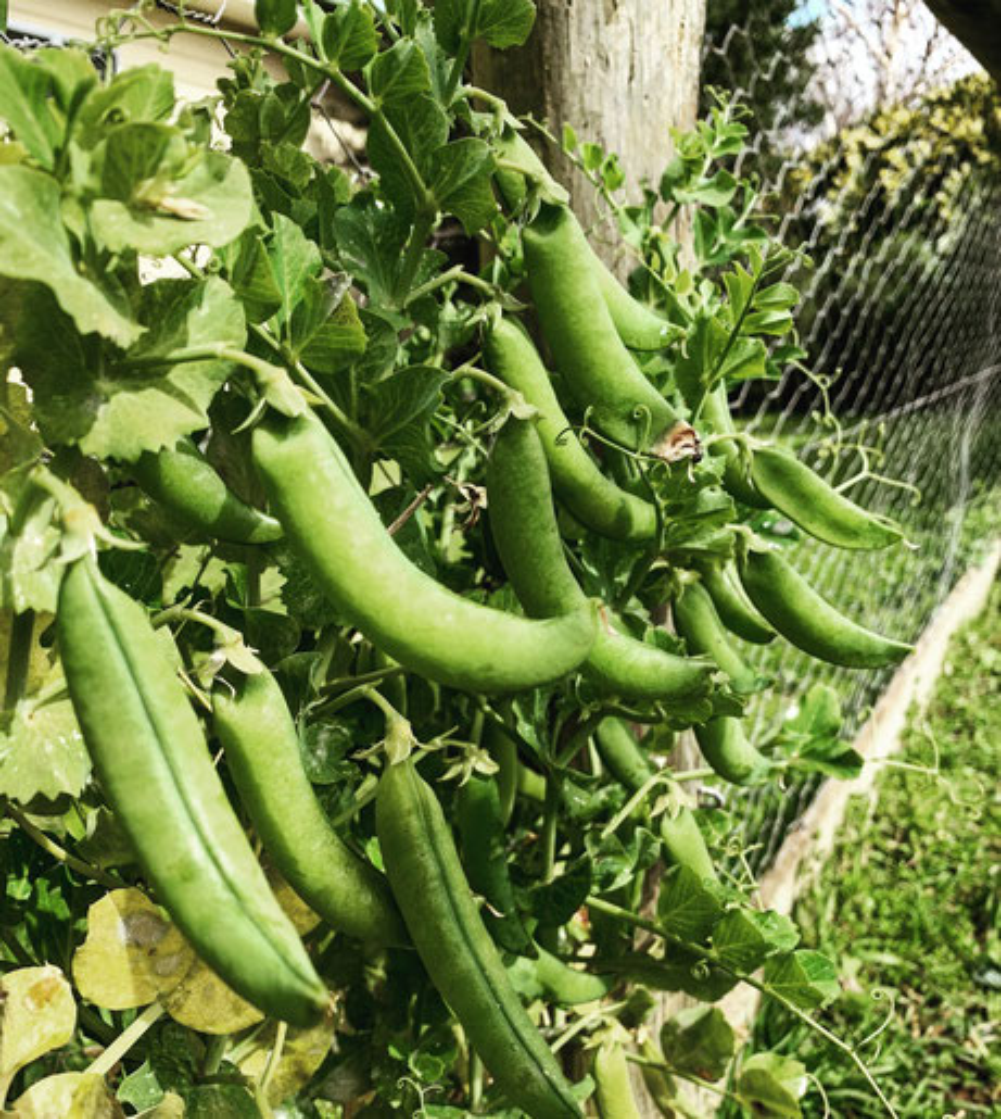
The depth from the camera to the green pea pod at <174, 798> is 10.6 inches.
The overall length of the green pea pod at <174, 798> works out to 3.1 inches.
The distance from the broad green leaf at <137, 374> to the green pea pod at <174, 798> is 2.9 inches.
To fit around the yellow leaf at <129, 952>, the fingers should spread 0.9 inches.
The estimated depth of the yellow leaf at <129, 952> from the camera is 13.9 inches.
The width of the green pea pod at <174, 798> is 0.7 inches.
